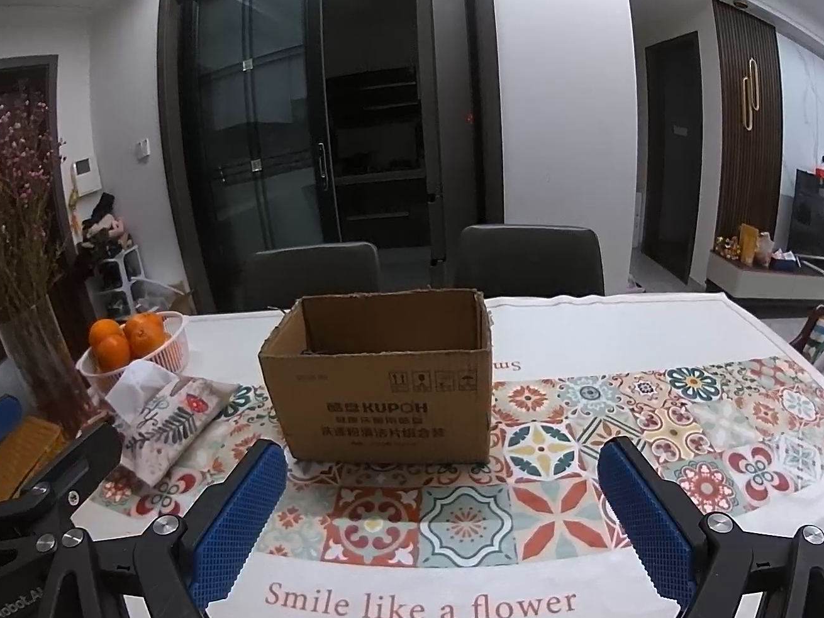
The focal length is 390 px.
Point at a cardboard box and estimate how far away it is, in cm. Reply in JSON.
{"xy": [382, 379], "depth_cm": 36.1}
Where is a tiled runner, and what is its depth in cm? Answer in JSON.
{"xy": [560, 502], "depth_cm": 35.8}
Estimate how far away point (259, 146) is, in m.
1.50
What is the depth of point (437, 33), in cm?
135.3
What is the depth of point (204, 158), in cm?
149.8
